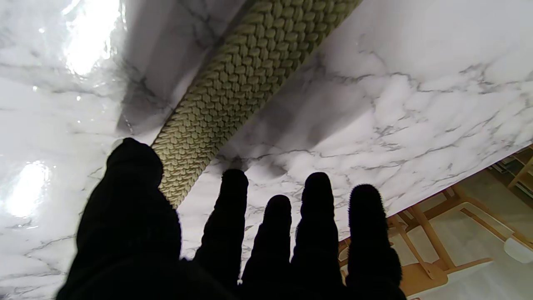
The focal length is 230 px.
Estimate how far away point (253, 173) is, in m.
0.174
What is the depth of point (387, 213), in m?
0.393
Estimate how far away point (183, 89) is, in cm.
10.1
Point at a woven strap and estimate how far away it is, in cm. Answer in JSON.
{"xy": [284, 28], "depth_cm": 8.4}
